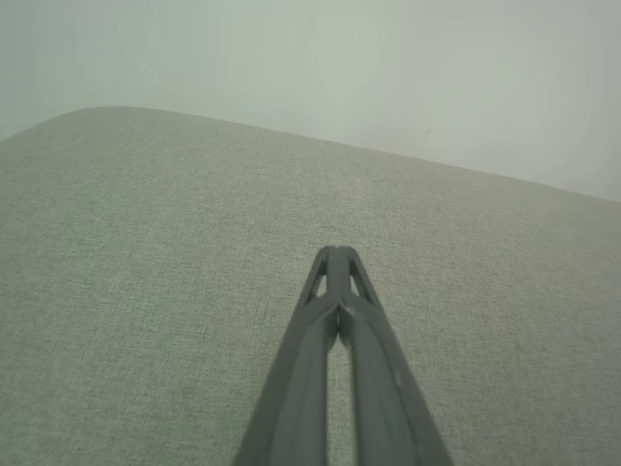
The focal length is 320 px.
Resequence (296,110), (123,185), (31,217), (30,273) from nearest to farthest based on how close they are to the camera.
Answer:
1. (30,273)
2. (31,217)
3. (123,185)
4. (296,110)

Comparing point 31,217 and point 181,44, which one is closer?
point 31,217

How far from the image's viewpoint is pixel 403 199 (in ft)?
1.083

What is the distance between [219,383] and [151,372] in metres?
0.036

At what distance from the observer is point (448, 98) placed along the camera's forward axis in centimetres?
59.6

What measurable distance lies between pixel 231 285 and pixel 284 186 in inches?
5.26

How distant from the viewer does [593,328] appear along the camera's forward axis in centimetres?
22.8

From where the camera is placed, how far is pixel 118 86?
603 mm

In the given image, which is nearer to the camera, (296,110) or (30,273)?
(30,273)

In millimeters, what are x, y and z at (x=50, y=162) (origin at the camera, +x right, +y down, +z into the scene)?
(-246, -67, 300)

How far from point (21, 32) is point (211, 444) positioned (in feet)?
2.521

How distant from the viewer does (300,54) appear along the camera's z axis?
0.566 m

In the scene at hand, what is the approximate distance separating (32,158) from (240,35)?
0.396m

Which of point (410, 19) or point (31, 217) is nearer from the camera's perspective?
point (31, 217)

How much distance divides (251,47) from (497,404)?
618 millimetres

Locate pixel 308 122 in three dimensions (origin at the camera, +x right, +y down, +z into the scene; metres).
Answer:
(-0.002, -0.220, 0.632)

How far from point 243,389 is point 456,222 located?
0.251 metres

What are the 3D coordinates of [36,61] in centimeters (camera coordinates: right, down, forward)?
(-50.3, -31.5, 58.0)

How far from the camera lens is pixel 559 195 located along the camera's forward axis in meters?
0.436

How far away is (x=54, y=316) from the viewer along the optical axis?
180 millimetres

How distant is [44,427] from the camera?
14.1 centimetres

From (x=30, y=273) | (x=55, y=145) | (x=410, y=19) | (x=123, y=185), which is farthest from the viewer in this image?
(x=410, y=19)

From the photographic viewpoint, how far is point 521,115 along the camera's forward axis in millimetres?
606
